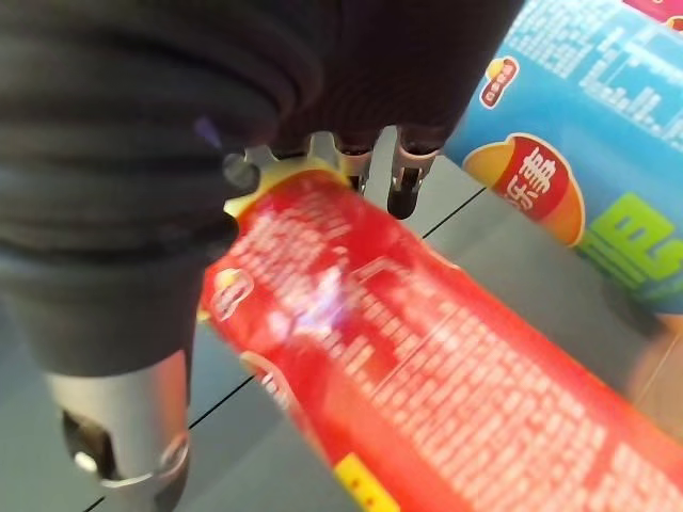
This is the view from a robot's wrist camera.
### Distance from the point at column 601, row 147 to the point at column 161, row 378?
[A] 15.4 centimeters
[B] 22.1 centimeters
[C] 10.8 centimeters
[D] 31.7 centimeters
A

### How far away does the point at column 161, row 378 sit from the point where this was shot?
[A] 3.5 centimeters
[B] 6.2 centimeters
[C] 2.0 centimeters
B

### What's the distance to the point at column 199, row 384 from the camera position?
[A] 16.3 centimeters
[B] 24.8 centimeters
B

